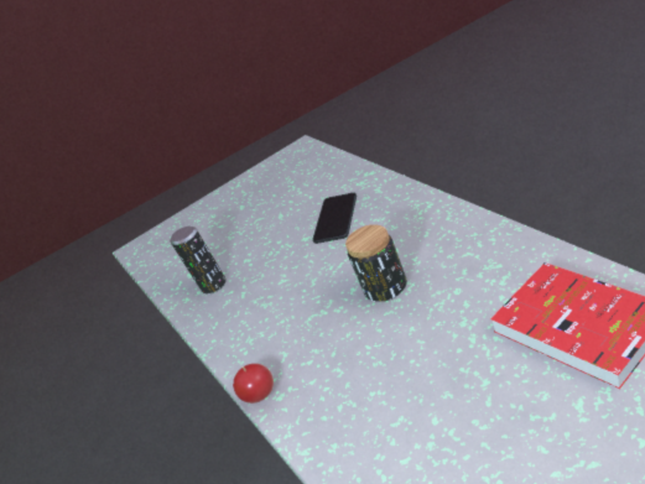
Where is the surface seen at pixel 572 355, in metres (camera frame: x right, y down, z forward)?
(0.332, 0.152, 0.817)

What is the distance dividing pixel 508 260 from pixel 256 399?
0.463m

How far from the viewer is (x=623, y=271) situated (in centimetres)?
93.3

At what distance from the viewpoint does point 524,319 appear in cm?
89.4

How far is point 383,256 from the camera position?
3.363ft

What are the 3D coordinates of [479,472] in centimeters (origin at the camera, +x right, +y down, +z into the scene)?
(19.2, 28.3, 76.4)

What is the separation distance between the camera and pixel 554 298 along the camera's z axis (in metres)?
0.904

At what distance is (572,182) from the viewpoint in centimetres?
247.1

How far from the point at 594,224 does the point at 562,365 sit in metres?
1.554

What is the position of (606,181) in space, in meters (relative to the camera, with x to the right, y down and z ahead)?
(1.109, -0.239, 2.401)

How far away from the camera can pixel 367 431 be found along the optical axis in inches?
34.58

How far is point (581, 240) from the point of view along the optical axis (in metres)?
2.188

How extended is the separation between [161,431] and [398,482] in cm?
157.5

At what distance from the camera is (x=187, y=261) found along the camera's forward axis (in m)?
1.235

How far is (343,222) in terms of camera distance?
1306 mm

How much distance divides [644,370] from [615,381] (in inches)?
1.77

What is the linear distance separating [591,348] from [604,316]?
0.061m
